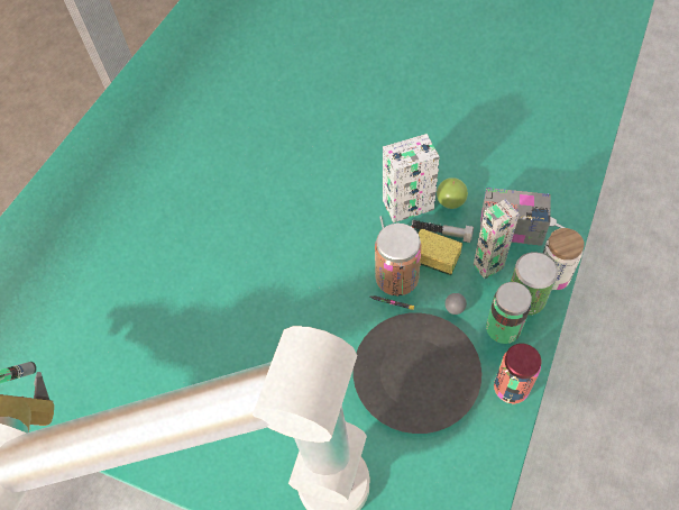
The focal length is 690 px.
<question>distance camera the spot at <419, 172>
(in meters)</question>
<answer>Approximately 1.28 m.</answer>
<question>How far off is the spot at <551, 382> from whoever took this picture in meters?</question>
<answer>Around 1.92 m.</answer>
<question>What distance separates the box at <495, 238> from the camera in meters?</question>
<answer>It's 1.20 m away.</answer>
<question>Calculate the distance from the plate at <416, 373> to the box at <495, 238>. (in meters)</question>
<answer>Best guess: 0.27 m.</answer>
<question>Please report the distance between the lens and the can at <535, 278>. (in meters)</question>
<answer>1.19 m, roughly.</answer>
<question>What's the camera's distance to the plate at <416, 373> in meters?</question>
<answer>Roughly 1.22 m from the viewpoint.</answer>
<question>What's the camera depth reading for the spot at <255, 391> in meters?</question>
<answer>Roughly 0.74 m.</answer>
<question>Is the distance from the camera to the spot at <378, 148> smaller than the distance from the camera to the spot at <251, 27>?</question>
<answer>yes</answer>
